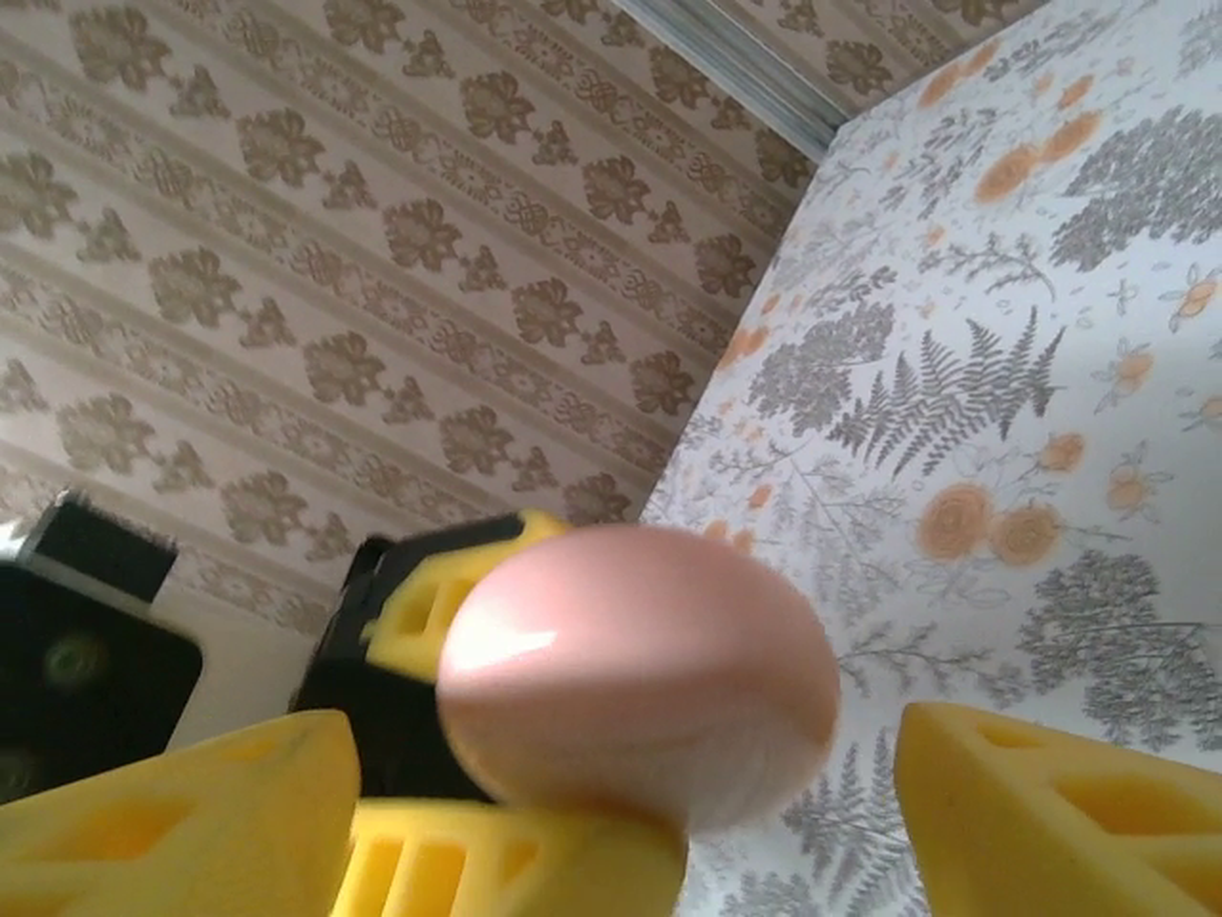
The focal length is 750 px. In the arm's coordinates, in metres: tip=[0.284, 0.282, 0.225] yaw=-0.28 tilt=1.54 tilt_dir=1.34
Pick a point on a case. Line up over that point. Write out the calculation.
Case: at (640, 660)
Going straight down, the gripper lands at: (626, 742)
Error right in the image: about 0.018 m
Error up in the image: about -0.008 m (measured in the arm's xy plane; from this camera angle, the point appears above the landing spot)
Image right, in the arm's axes = (cos(yaw), sin(yaw)) = (cos(-0.28), sin(-0.28)) = (0.961, -0.276)
Image up, in the arm's axes = (-sin(yaw), cos(yaw)) = (0.276, 0.961)
Move = error right * image right + error up * image up = 0.018 * (0.961, -0.276) + (-0.008) * (0.276, 0.961) = (0.015, -0.013) m
New position = tip + move = (0.284, 0.282) + (0.015, -0.013) = (0.299, 0.269) m
Distance to move = sqrt(0.015^2 + (-0.013)^2) = 0.01985 m
Lined up before moving (within 0.02 m)? 0.01985 < 0.02, so yes
